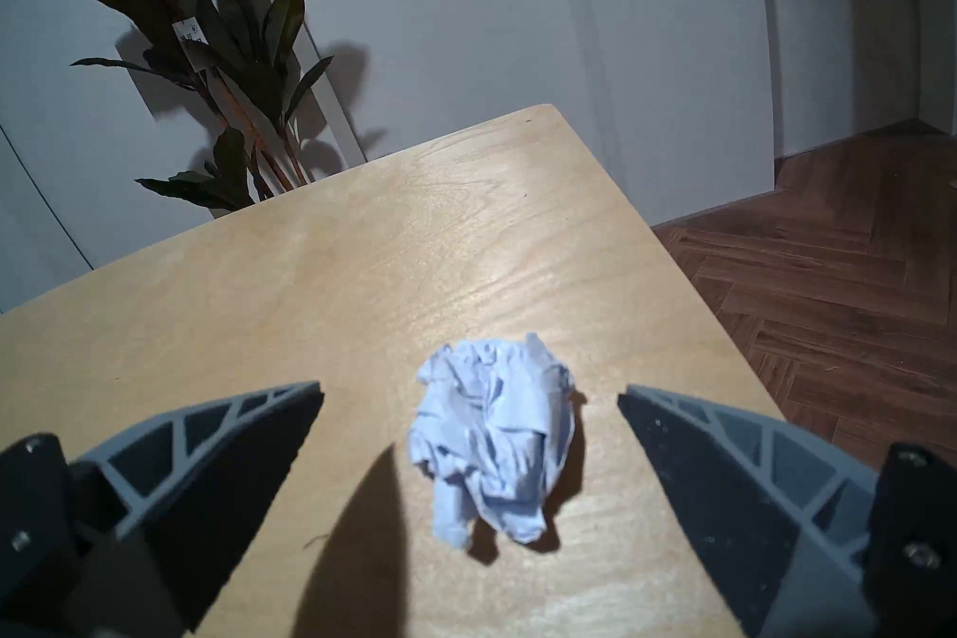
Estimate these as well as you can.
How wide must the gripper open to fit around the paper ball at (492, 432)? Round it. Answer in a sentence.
I'd say 4 cm.
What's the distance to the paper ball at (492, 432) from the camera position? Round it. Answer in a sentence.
It's roughly 10 cm from the lens.
